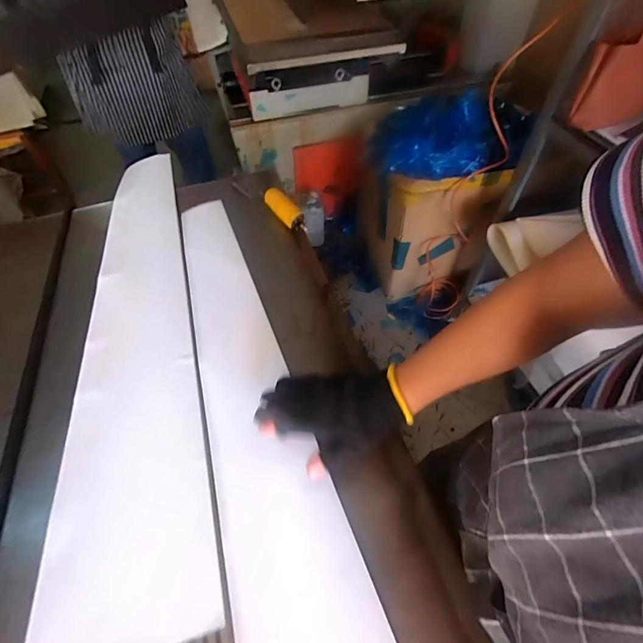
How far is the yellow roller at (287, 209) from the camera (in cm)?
71.8
